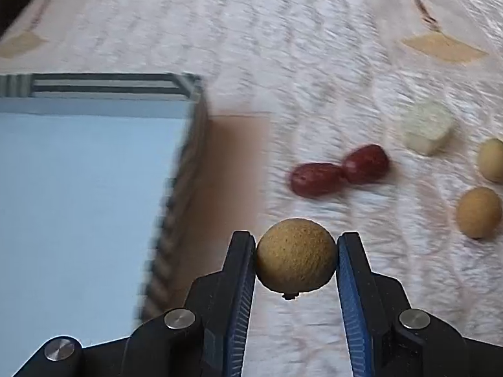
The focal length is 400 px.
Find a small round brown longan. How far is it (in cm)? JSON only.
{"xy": [296, 255], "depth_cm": 10.8}
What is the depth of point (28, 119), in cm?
24.2
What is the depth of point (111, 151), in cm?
22.7
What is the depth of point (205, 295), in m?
0.090
